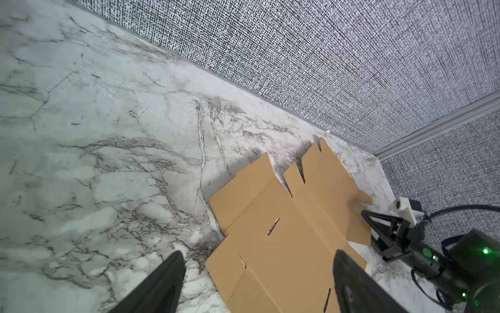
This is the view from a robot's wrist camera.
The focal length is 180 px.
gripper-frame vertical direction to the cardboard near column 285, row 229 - down
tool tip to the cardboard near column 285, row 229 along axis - 15.1 centimeters
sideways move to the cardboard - 5.0 centimeters to the right
